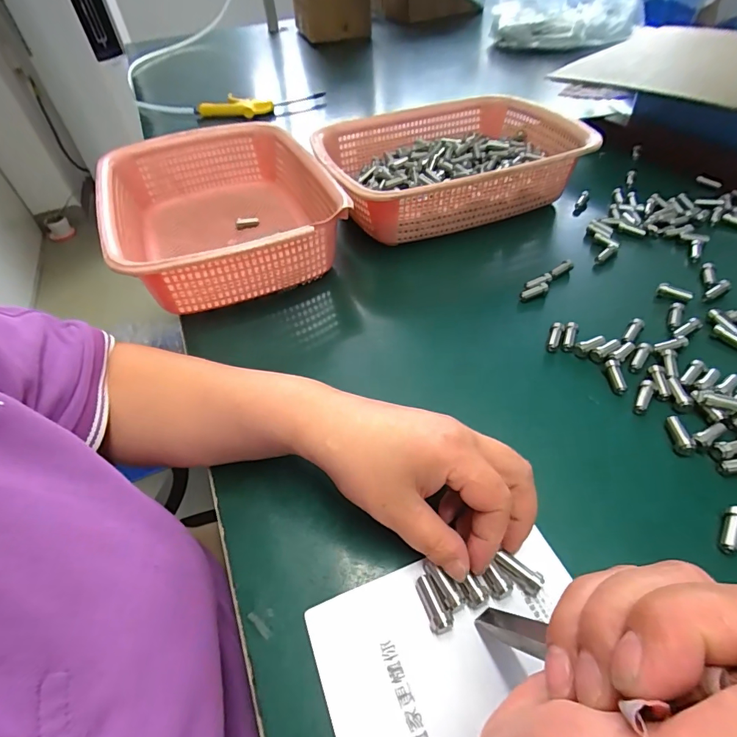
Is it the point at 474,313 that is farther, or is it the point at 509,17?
the point at 509,17

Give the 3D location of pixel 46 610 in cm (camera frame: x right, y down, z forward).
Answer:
(-12.3, 9.2, 16.1)

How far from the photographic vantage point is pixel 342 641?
0.709 feet

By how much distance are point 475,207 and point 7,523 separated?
445 millimetres

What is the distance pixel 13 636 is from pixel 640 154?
2.406ft

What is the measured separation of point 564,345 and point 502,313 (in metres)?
0.07

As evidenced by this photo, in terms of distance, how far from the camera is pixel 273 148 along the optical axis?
0.55 metres

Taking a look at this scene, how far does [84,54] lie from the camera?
1817 mm

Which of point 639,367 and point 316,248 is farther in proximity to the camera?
point 316,248

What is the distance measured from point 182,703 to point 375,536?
0.12 m

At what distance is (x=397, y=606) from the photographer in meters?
0.23

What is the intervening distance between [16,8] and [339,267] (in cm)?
235.6

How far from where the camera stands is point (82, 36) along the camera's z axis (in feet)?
5.93

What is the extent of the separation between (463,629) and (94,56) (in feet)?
8.15

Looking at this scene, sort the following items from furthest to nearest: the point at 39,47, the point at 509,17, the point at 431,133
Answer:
the point at 39,47
the point at 509,17
the point at 431,133

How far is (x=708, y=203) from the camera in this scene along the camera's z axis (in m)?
0.46

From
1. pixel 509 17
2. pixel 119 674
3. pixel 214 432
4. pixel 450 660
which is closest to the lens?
pixel 119 674

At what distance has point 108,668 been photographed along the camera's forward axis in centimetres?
16.7

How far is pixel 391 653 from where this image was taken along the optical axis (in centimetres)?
21.1

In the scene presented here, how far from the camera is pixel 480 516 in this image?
219 mm

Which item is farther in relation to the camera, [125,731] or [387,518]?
[387,518]

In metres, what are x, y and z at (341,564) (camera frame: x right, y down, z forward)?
(-0.016, 0.113, 0.243)

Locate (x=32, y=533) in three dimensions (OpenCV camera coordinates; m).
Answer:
(-0.134, 0.066, 0.168)
